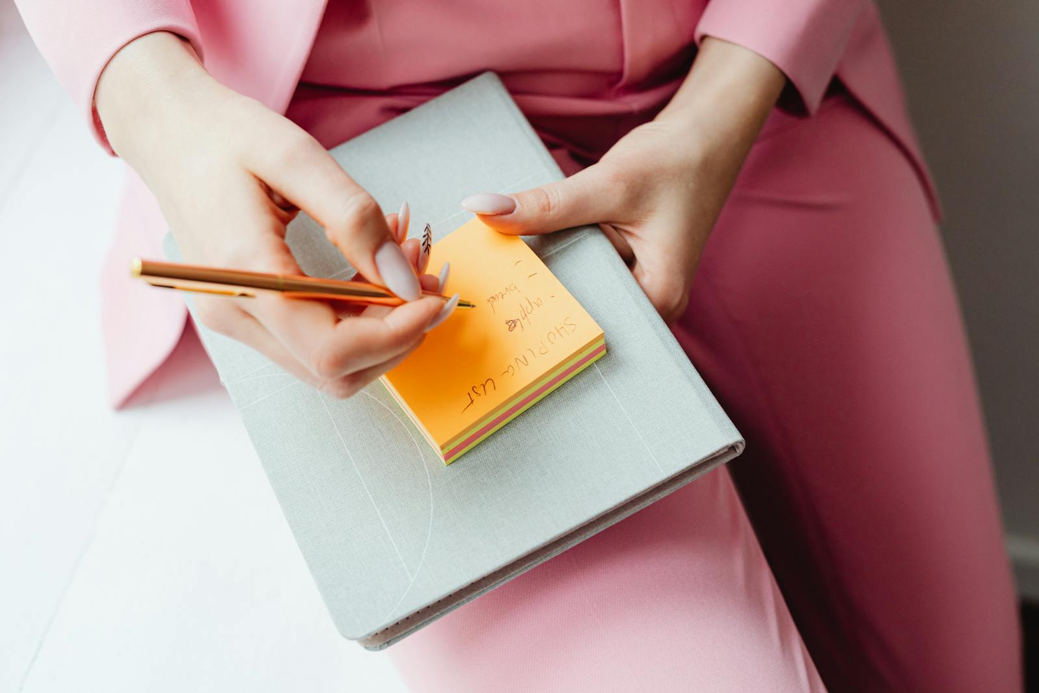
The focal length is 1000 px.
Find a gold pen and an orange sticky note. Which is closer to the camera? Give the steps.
Gold pen: pixel (264, 282), depth ≈ 35.3 cm
Orange sticky note: pixel (493, 342), depth ≈ 42.0 cm
Compare the depths: 35.3 < 42.0
Answer: gold pen
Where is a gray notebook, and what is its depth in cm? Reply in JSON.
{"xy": [519, 472], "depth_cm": 41.0}
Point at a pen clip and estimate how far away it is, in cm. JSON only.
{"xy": [206, 291], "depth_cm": 34.0}
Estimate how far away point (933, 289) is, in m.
0.575
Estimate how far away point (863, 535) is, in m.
0.576
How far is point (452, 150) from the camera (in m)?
0.498
